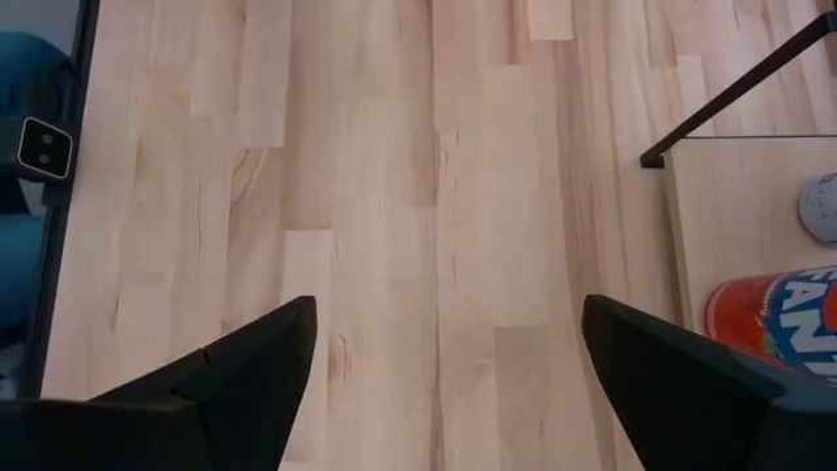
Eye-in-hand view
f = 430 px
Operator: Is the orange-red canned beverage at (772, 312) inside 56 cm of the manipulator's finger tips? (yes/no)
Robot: Yes.
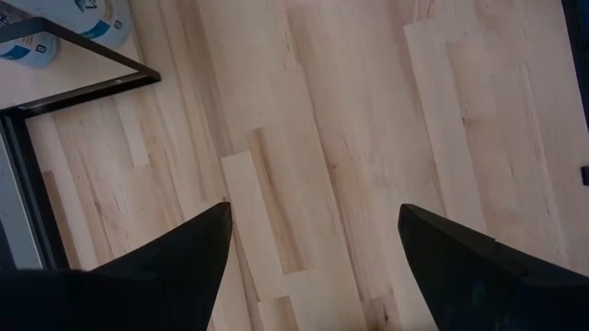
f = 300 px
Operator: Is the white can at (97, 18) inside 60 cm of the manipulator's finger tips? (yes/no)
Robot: Yes.
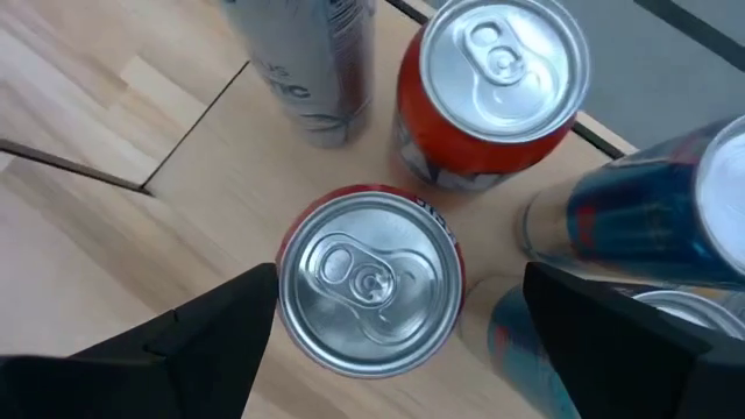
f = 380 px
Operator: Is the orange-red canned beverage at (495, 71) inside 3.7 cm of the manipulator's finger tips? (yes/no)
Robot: No.
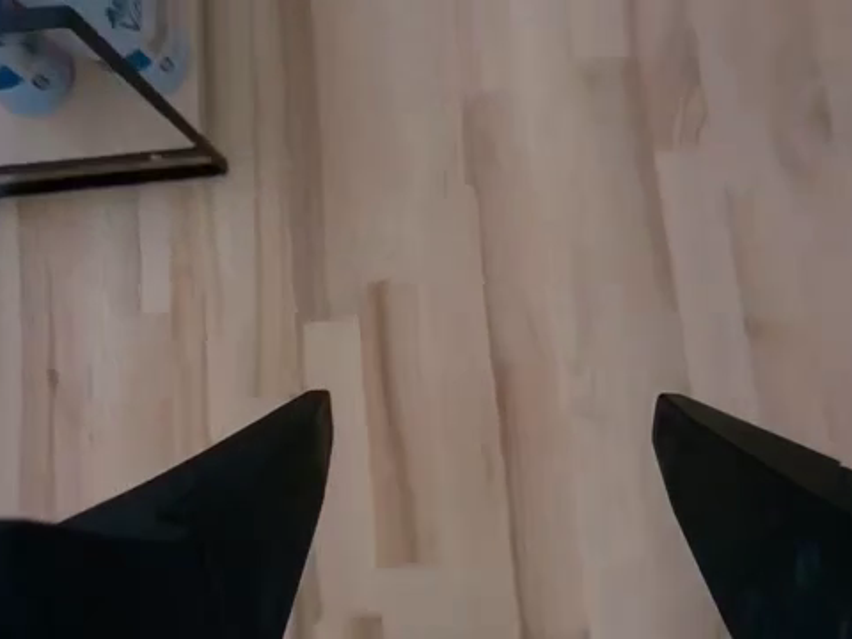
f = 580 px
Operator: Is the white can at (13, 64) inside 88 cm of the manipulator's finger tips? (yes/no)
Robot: Yes.
